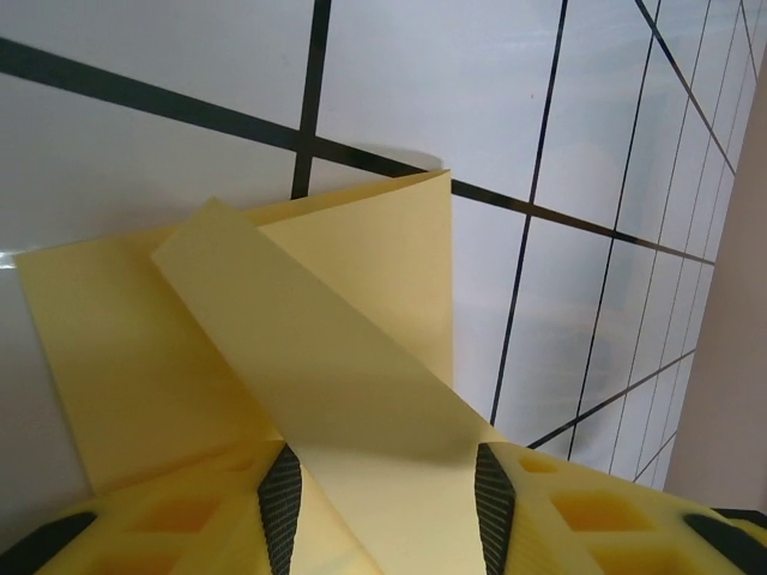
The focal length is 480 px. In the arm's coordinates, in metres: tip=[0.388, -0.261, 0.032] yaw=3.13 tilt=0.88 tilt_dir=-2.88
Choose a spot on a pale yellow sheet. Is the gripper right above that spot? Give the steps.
Pale yellow sheet: at (385, 437)
Where the gripper would land: (381, 459)
Gap right in the image ≈ 0.000 m
Gap up in the image ≈ 0.005 m
Image right, in the arm's axes = (cos(yaw), sin(yaw)) = (cos(3.13), sin(3.13)) = (-1.000, 0.012)
Image up, in the arm's axes = (-sin(yaw), cos(yaw)) = (-0.012, -1.000)
Move = gap right × image right + gap up × image up = 0.000 × (-1.000, 0.012) + 0.005 × (-0.012, -1.000) = (0.000, -0.005) m
Target = tip + move = (0.388, -0.261) + (0.000, -0.005) = (0.388, -0.266) m
Length of the move = √(0.000² + (-0.005)²) = 0.005 m
Lined up (within 0.02 m)? 0.005 < 0.02, so yes
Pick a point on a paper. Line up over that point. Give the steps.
Paper: at (152, 400)
Where the gripper would land: (381, 459)
Gap right in the image ≈ -0.035 m
Gap up in the image ≈ 0.020 m
Image right, in the arm's axes = (cos(yaw), sin(yaw)) = (cos(3.13), sin(3.13)) = (-1.000, 0.012)
Image up, in the arm's axes = (-sin(yaw), cos(yaw)) = (-0.012, -1.000)
Move = gap right × image right + gap up × image up = -0.035 × (-1.000, 0.012) + 0.020 × (-0.012, -1.000) = (0.035, -0.020) m
Target = tip + move = (0.388, -0.261) + (0.035, -0.020) = (0.423, -0.281) m
Length of the move = √(0.035² + (-0.020)²) = 0.040 m
Lined up to begin with (within 0.02 m)? 0.040 ≥ 0.02, so no
